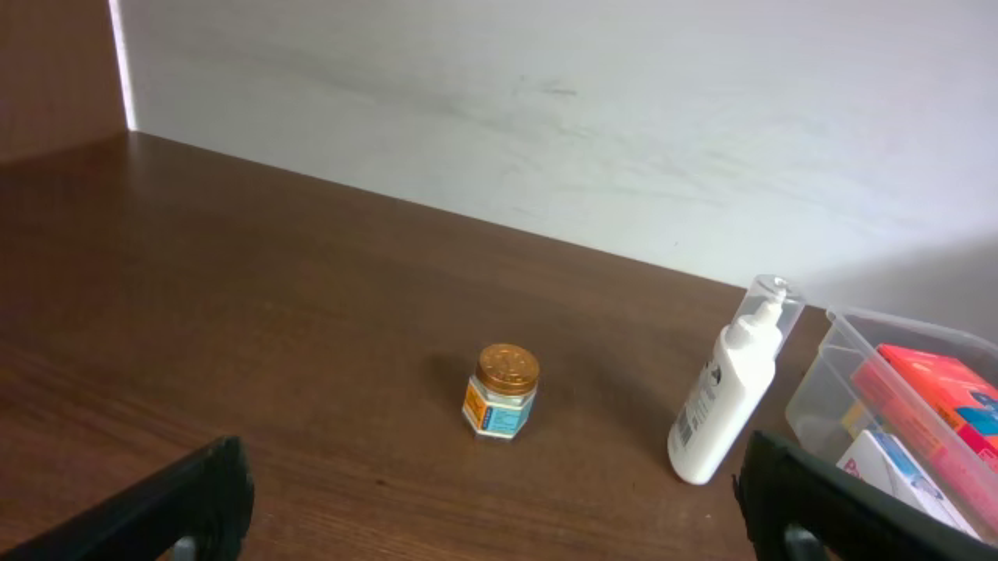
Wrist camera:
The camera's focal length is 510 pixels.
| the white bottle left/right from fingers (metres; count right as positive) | 0.135 |
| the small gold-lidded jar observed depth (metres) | 0.312 |
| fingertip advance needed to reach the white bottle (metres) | 0.166 |
